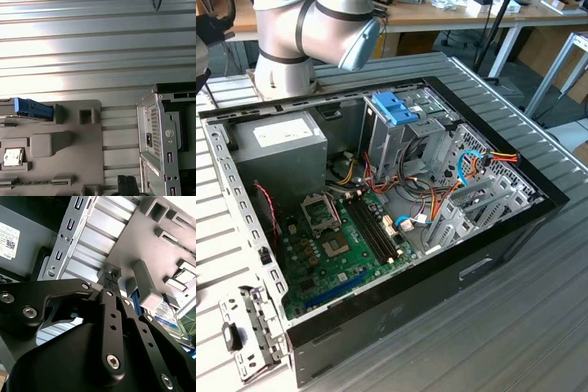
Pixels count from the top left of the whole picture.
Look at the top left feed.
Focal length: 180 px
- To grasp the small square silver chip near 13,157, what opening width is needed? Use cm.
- 3.5 cm
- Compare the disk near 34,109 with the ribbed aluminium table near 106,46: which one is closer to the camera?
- The disk
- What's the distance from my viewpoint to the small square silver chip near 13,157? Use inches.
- 13.9 in
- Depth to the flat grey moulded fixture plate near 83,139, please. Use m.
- 0.367 m
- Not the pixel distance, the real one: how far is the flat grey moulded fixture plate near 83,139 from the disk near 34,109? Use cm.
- 13.6 cm
